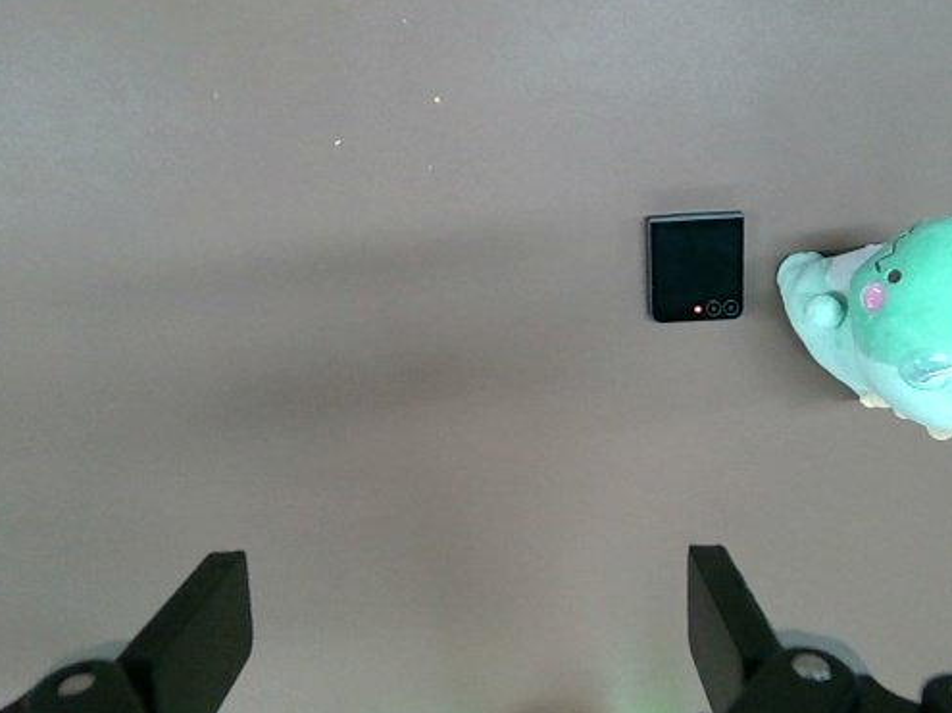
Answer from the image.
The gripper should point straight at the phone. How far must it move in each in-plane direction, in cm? 14.9 to the right, then 4.3 up
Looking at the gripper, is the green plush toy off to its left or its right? right
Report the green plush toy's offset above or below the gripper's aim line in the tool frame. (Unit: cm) 1.5 up
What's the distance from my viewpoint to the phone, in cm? 56.7
